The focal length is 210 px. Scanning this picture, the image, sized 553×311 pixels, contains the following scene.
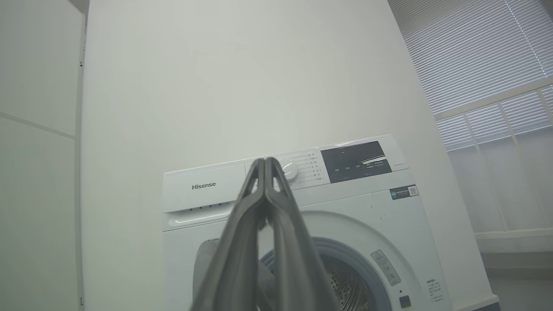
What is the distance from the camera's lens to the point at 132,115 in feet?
3.72

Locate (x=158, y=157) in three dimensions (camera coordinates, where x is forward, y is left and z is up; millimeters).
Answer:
(1091, 596, -39)

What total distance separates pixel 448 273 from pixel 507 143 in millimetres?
871

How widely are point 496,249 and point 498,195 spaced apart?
1.341ft

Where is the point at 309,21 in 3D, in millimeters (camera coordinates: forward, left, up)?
(1307, -219, 801)

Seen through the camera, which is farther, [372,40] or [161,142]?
[372,40]

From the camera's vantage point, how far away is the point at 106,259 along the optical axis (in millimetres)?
977

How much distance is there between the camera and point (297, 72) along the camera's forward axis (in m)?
1.21

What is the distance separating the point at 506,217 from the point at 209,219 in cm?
185.2

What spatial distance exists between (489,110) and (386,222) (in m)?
1.37

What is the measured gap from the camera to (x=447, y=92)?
1377mm

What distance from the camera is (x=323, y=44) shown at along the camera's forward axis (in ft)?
4.15

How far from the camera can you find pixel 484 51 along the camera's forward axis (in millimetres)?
1205

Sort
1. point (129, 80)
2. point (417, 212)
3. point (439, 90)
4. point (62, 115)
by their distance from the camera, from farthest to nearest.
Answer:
point (439, 90) → point (129, 80) → point (62, 115) → point (417, 212)

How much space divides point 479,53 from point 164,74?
1.89 m

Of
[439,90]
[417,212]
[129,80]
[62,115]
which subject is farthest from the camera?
[439,90]

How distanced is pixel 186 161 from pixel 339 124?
831mm

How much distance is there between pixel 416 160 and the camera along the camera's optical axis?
1.12 metres

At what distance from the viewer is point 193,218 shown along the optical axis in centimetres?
46.5

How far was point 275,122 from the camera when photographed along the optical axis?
114.6cm

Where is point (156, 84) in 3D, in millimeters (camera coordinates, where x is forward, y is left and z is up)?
(1177, 658, 366)

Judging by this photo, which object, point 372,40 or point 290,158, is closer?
point 290,158
